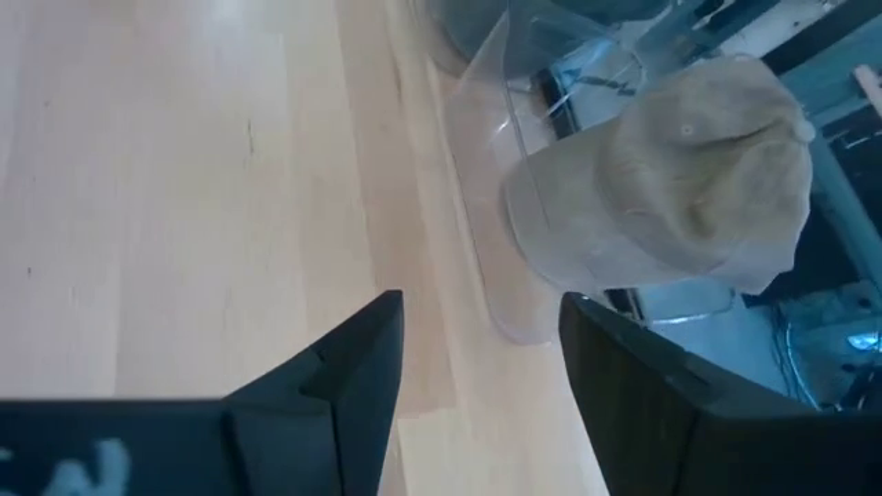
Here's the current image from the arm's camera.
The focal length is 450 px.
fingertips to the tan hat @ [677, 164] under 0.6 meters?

Yes.

